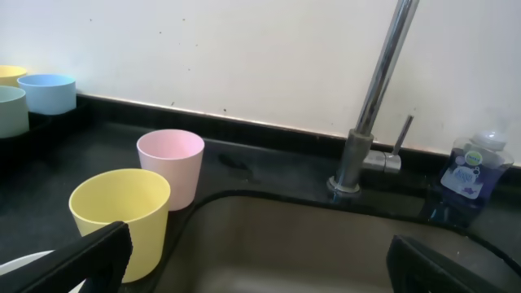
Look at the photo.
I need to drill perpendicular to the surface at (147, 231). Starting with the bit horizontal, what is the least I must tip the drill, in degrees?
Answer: 4
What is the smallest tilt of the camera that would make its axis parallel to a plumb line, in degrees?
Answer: 62
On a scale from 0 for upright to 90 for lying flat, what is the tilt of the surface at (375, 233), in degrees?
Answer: 51
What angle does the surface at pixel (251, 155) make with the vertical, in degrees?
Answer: 90
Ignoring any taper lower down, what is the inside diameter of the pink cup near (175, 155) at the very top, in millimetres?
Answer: 65
